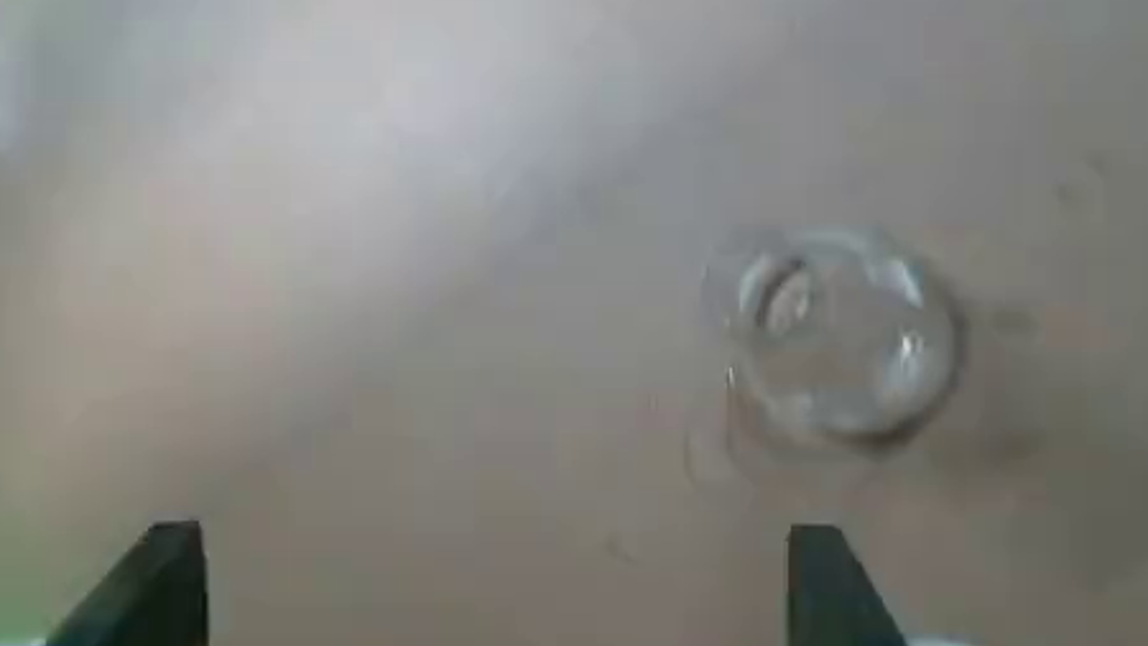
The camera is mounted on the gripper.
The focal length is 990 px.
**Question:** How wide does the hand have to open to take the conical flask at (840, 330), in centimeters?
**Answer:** The conical flask at (840, 330) has a width of 10.2 cm.

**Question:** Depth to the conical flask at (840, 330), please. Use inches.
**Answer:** Seen from the camera, the conical flask at (840, 330) lies at a depth of 17.1 in.

